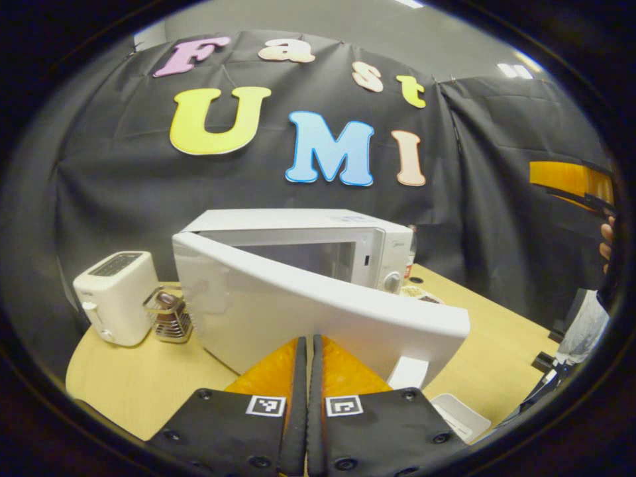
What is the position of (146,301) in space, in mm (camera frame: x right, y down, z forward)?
(-351, 146, 309)

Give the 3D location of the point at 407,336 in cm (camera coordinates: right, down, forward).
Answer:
(5.3, 6.5, 10.4)

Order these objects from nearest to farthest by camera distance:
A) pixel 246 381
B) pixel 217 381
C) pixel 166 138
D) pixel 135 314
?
pixel 246 381, pixel 217 381, pixel 135 314, pixel 166 138

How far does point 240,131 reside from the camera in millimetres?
593

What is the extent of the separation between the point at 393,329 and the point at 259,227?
0.263 meters

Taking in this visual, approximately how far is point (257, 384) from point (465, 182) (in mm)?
1352

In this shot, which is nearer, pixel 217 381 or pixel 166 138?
pixel 217 381

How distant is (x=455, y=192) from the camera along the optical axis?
1002mm

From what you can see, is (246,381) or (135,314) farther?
(135,314)

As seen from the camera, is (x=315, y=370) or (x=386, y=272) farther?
(x=386, y=272)

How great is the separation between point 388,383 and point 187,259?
25.4 cm

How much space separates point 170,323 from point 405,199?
0.996 meters

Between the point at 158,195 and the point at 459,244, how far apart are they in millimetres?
1450

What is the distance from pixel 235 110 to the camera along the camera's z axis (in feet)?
1.874

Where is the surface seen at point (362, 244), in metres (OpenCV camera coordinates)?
(0.086, 0.012, 0.399)

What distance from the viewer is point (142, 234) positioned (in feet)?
1.699

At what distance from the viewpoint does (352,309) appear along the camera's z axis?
0.403 feet

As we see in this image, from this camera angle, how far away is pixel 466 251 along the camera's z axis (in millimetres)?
997

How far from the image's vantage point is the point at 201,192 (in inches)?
23.14

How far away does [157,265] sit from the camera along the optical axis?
1.851ft

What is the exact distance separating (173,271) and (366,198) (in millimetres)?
796

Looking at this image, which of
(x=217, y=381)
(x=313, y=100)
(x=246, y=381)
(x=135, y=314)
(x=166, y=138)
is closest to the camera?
(x=246, y=381)

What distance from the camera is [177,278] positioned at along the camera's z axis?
60.8cm
